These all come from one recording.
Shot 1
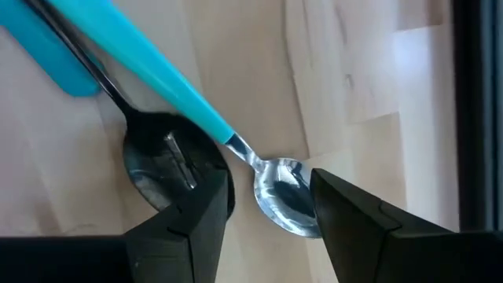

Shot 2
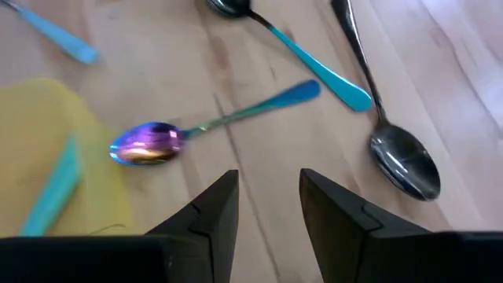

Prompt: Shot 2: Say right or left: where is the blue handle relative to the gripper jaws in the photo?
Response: Right

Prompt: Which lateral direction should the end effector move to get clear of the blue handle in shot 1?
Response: Right

